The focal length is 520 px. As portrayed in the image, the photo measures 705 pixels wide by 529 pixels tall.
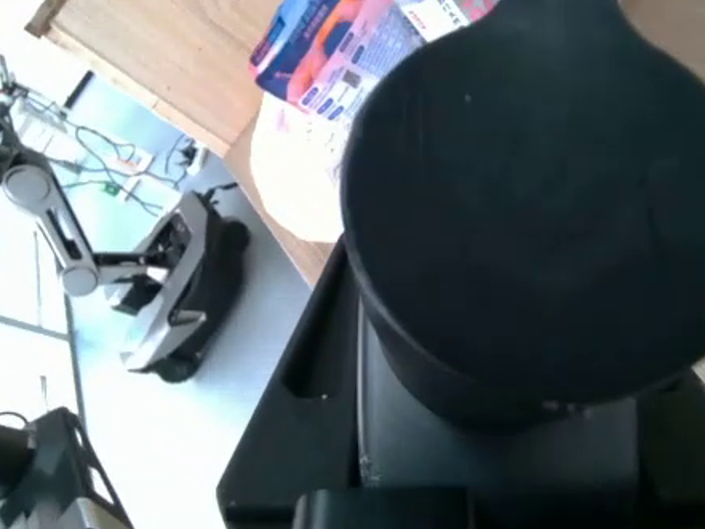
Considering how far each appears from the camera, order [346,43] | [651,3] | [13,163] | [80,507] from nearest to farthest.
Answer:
1. [651,3]
2. [346,43]
3. [80,507]
4. [13,163]

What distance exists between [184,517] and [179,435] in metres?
0.288

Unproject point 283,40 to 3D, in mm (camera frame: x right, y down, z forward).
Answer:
(-56, -187, 441)

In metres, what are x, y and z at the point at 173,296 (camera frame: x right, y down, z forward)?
(-0.611, 0.111, 1.876)

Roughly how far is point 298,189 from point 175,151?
2.645m

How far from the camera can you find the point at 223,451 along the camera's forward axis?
168.7 cm

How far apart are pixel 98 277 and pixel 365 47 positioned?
168.3 centimetres

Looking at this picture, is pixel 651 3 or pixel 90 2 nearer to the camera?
pixel 651 3

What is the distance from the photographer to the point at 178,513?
68.84 inches

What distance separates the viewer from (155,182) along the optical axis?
2.933 metres

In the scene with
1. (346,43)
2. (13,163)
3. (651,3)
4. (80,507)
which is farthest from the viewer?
(13,163)

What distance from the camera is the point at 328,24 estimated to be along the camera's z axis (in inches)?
17.91

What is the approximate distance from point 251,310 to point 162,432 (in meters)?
0.604

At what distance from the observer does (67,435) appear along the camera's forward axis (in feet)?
2.385

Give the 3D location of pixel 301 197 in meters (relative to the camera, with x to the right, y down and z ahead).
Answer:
(-0.045, -0.062, 0.483)

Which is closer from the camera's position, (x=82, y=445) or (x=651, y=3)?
(x=651, y=3)

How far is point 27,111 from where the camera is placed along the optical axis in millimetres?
2737

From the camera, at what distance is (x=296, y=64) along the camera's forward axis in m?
0.457

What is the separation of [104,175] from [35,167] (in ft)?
5.272

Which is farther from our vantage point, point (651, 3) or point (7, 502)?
point (7, 502)

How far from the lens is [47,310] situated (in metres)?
3.232

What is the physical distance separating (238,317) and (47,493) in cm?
121.2

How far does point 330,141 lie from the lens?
0.503 meters
